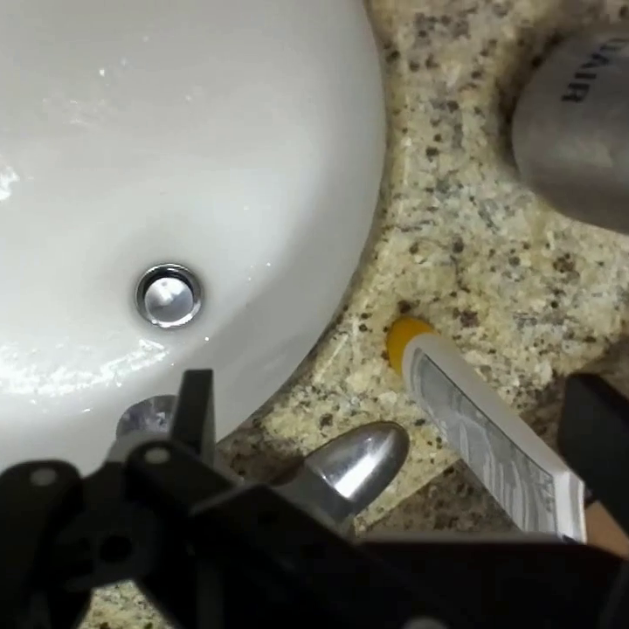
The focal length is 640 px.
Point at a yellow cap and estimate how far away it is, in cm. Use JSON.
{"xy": [409, 326], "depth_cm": 34.7}
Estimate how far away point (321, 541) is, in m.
0.088
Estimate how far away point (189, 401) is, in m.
0.139
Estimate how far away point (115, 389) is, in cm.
36.3
